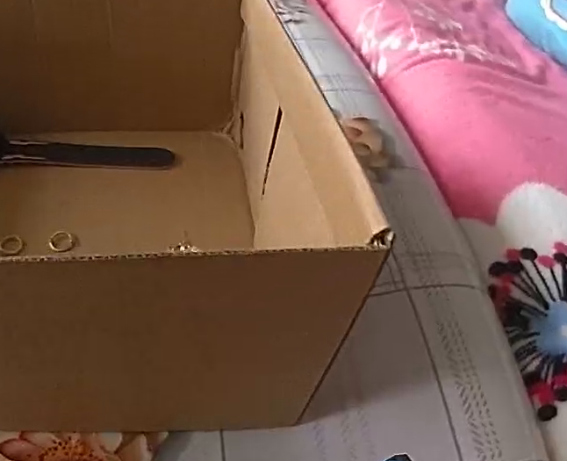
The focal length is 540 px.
Identify the one closer to the camera: the point at 320,252 or the point at 565,298.
the point at 320,252

How much distance lies between the point at 315,14 and the point at 156,61, point to point in mm?
about 270 millimetres

is the point at 441,149 further away than 700 millimetres from cam
(yes/no)
no

